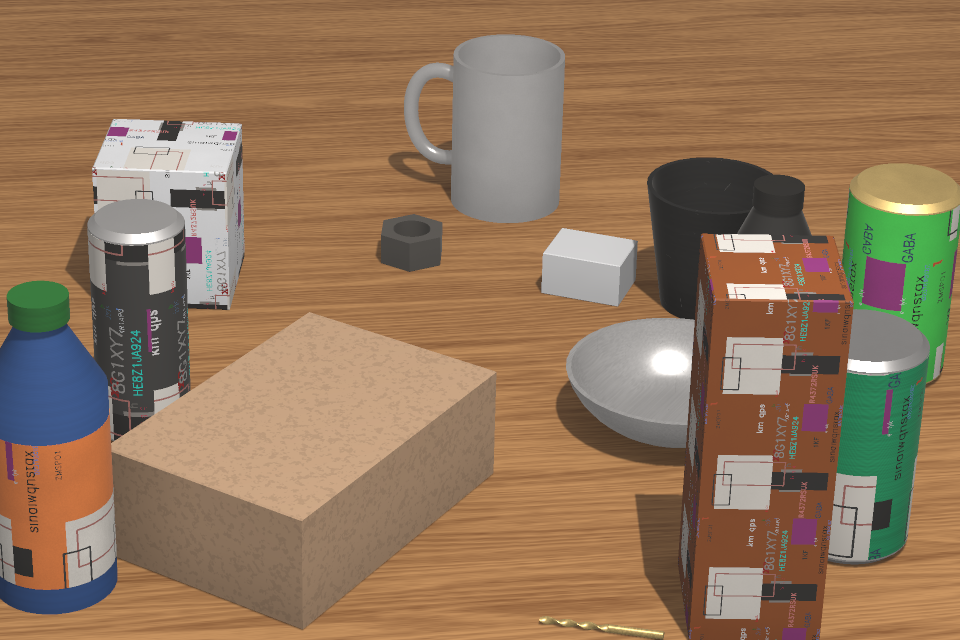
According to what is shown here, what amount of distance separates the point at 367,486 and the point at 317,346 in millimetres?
135

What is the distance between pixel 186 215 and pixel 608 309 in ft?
0.884

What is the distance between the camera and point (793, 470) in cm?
124.7

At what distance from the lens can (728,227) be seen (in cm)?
155.7

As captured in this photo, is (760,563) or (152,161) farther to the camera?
(152,161)

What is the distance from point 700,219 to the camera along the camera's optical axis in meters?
1.555

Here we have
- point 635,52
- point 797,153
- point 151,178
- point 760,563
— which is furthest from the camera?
point 635,52

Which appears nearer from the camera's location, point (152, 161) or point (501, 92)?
point (152, 161)

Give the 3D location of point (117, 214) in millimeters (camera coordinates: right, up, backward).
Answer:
(-199, 58, -1408)

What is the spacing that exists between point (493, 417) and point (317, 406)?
0.107 metres

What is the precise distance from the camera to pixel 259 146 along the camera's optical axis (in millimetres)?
1823

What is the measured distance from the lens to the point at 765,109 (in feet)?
6.247

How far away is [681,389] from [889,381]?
229 millimetres

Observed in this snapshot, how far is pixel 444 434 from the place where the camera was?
53.94 inches

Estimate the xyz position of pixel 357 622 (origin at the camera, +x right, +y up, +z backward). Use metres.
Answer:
(-0.062, -0.153, -1.302)

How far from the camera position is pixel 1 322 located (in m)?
1.579

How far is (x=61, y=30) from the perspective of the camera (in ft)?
6.601
